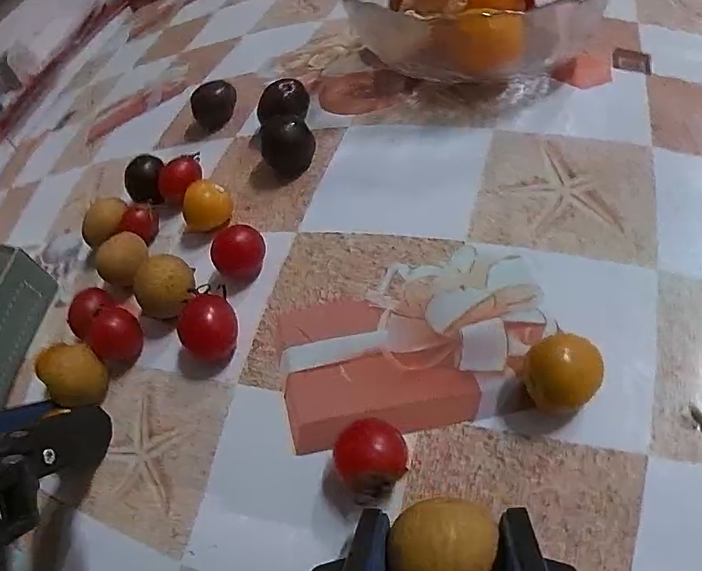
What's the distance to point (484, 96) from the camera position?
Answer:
8.4 inches
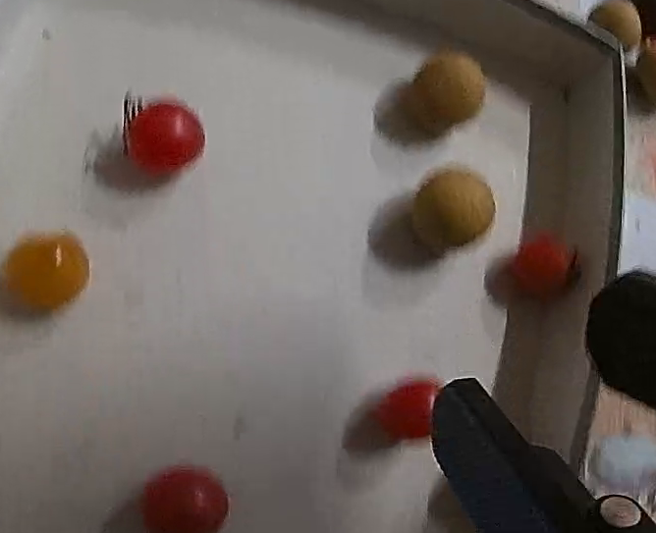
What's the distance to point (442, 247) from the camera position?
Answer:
7.3 inches
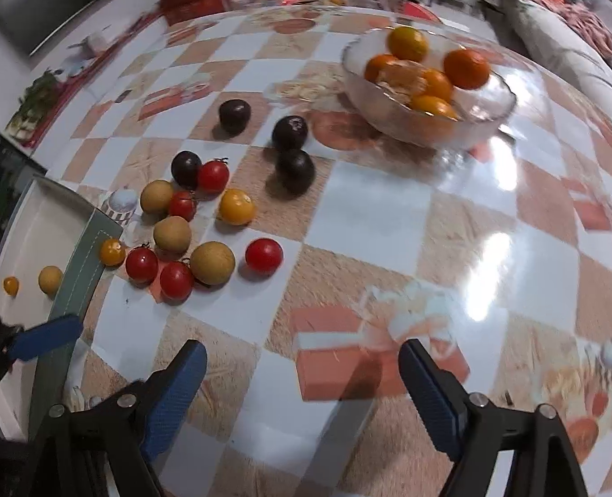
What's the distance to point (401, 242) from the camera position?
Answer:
6.1 inches
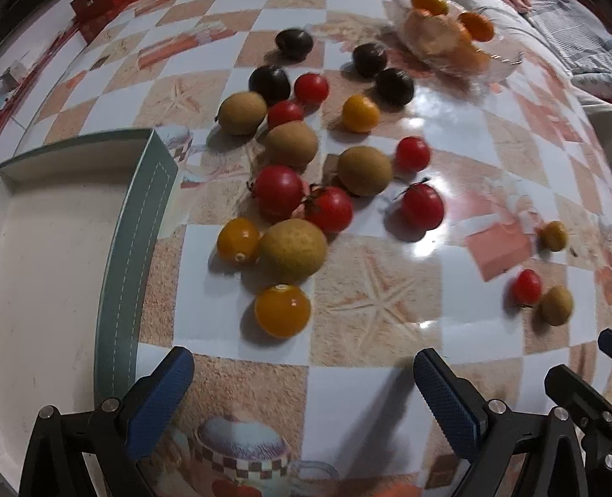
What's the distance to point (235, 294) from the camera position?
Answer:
5.2 inches
